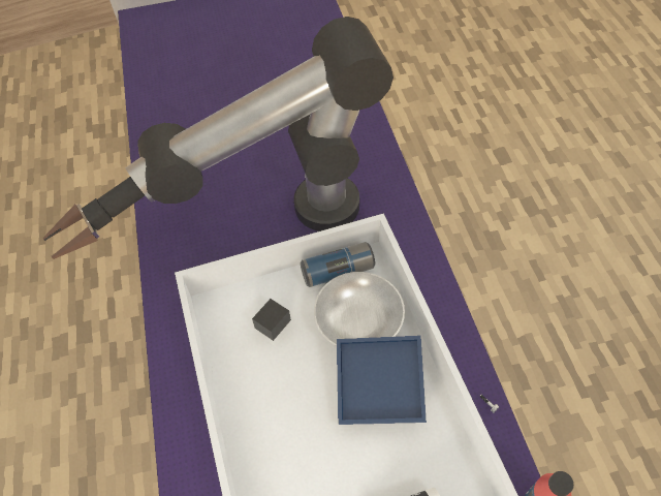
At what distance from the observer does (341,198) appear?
4.057ft

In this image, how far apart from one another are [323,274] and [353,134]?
1.330 feet

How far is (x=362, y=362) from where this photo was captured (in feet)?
3.44

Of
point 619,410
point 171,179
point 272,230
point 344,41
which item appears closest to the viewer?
point 344,41

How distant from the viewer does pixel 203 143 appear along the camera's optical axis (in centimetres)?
109.2

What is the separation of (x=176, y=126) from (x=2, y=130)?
1.73m

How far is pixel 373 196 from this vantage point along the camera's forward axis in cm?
130.7

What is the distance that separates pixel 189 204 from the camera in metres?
1.31

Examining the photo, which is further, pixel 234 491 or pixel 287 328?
pixel 287 328

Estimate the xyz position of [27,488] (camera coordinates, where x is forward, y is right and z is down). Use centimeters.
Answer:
(171.7, -83.0, 65.7)

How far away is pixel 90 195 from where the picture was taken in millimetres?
2310

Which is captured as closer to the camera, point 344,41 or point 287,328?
point 344,41

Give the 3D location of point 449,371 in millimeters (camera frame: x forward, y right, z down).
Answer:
(1009, 192, 199)

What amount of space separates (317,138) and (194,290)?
365 mm

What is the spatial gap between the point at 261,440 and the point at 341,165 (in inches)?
19.29

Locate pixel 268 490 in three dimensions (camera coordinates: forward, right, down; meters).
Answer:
(0.976, -0.097, 0.377)

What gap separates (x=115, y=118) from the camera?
254.1 centimetres

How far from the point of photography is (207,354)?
43.78 inches

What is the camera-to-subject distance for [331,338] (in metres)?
1.09

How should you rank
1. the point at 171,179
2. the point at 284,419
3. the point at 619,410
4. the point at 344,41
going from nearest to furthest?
the point at 344,41
the point at 284,419
the point at 171,179
the point at 619,410

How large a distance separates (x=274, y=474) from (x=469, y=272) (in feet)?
4.04

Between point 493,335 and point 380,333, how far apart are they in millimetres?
916

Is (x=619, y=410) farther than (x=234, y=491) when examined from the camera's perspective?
Yes
